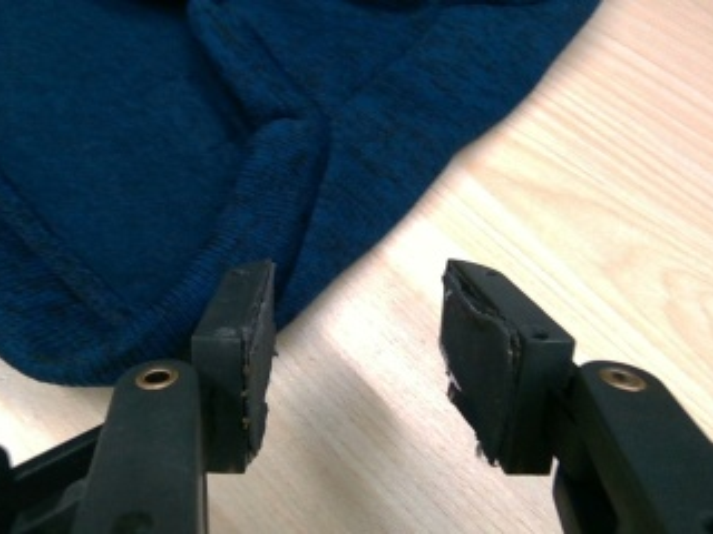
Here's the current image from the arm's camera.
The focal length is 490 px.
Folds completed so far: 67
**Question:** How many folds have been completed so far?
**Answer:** 67 folds

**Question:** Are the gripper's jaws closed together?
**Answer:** No, the jaws are open with a gap between them.

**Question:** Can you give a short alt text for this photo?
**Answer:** A black robot gripper hovers open over a pale wooden surface beside a piece of dark blue fabric.

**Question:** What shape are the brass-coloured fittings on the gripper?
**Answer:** They are round, like small rings.

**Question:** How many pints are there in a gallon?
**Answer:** There are 8 pints in a gallon.

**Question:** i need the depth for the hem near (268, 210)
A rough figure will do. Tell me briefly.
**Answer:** Close to 132 millimetres.

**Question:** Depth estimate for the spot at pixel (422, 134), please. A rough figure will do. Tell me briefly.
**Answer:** Depth: 168 millimetres.

